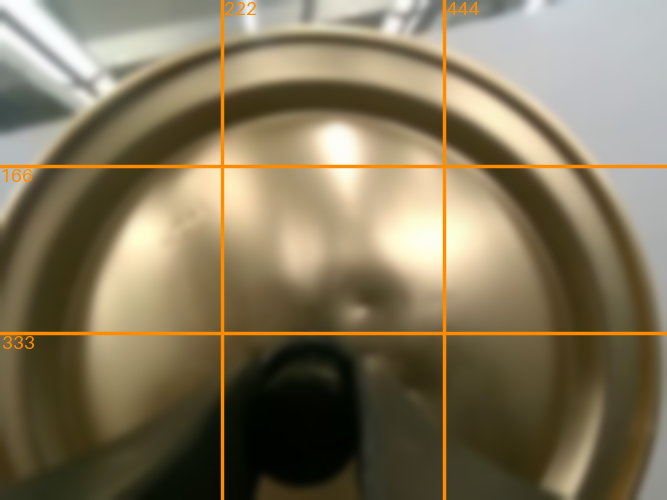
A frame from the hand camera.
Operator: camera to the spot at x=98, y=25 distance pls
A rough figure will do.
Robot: 172 centimetres
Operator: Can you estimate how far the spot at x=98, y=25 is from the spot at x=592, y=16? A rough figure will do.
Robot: 175 centimetres
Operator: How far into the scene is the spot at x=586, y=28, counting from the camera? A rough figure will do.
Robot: 37 centimetres
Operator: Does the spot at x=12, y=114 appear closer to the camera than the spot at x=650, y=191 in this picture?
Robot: nope
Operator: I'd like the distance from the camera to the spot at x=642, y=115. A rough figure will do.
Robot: 38 centimetres
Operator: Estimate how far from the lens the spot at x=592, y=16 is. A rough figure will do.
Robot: 37 centimetres
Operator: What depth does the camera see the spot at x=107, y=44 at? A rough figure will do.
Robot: 182 centimetres
